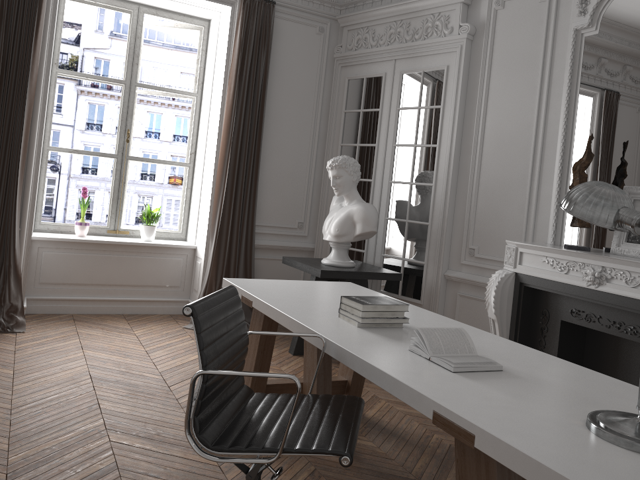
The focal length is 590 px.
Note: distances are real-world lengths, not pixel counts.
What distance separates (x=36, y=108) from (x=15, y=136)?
11.0 inches

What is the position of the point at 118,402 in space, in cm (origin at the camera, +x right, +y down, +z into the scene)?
(-116, 93, 347)

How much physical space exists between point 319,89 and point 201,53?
50.8 inches

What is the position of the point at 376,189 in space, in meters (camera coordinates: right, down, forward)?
(0.53, -0.47, 5.40)

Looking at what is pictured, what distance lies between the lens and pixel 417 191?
16.6 feet

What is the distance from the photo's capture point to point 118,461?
278 cm

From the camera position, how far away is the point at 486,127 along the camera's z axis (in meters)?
4.63

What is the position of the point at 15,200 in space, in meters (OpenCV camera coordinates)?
(-2.46, -0.32, 4.72)

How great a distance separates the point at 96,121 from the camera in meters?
8.26

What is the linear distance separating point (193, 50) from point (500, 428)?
8.17 m

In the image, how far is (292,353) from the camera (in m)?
4.86

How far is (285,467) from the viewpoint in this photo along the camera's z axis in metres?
2.90

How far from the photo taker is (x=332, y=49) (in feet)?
19.4

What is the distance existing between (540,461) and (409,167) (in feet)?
12.8

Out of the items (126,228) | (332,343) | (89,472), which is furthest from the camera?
(126,228)

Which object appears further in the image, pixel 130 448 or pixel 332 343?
pixel 130 448

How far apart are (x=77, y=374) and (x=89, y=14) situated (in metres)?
6.04

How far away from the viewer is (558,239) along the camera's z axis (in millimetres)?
4088

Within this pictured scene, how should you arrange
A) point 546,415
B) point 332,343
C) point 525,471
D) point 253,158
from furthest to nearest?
1. point 253,158
2. point 332,343
3. point 546,415
4. point 525,471

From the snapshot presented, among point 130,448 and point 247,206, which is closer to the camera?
point 130,448

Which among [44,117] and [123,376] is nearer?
[123,376]

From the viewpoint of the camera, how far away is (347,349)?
7.30ft

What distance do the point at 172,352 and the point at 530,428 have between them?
134 inches
